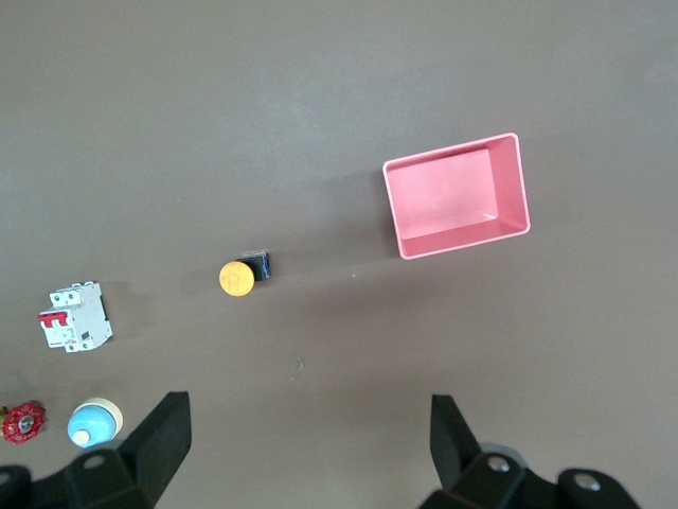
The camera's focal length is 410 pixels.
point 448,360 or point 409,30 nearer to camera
point 409,30
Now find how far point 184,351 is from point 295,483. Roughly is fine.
25 cm
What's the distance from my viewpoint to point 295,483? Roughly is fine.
59 cm
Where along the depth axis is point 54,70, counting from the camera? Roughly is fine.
48 cm
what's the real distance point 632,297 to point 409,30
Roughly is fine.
44 cm
